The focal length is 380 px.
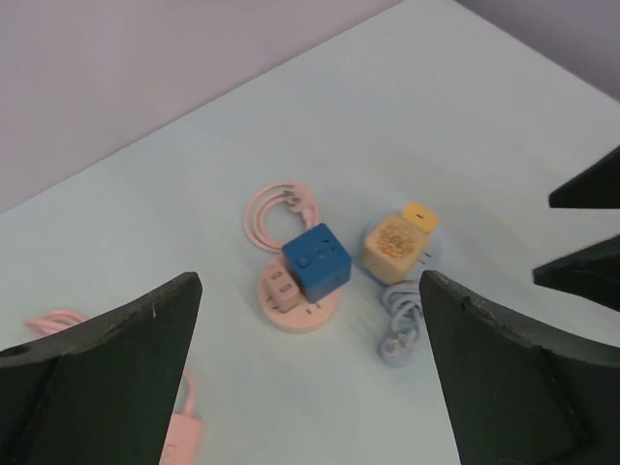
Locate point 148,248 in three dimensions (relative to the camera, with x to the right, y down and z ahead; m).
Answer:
(-0.224, 0.018, 0.514)

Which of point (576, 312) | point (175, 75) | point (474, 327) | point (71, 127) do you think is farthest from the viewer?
point (175, 75)

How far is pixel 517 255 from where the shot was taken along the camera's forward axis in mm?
502

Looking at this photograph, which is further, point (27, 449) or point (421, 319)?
point (421, 319)

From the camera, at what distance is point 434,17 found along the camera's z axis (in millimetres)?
722

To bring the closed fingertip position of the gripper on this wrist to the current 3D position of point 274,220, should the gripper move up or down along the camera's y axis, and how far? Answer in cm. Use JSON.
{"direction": "up", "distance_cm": 3.9}

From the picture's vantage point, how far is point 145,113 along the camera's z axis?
569 mm

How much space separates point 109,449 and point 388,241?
0.364 metres

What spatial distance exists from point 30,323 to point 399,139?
556 millimetres

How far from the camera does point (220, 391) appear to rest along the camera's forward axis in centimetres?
43.1

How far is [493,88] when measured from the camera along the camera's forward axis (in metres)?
0.638

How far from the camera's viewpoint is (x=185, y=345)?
0.132 metres

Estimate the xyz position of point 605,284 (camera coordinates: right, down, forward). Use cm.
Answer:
(17.8, 3.0, 22.8)

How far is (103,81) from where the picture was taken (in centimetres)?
49.2

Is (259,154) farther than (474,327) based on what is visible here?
Yes

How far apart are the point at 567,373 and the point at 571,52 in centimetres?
81.5

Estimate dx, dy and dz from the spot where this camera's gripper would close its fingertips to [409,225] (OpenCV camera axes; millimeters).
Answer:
(111, -29, 281)

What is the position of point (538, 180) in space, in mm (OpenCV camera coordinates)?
(331, -81, 554)

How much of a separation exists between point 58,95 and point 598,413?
58.5 centimetres

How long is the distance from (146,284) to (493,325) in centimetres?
47.9

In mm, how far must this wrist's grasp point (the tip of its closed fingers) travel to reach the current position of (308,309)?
306

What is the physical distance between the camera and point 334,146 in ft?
1.928

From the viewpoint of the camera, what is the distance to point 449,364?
0.119 metres

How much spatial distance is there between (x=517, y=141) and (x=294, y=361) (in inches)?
18.59

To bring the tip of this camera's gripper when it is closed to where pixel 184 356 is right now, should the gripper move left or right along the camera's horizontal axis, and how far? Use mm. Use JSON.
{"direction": "left", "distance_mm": 43}

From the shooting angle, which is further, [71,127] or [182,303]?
[71,127]

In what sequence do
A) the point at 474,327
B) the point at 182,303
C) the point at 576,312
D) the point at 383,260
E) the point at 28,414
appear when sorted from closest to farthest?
the point at 28,414 < the point at 474,327 < the point at 182,303 < the point at 383,260 < the point at 576,312
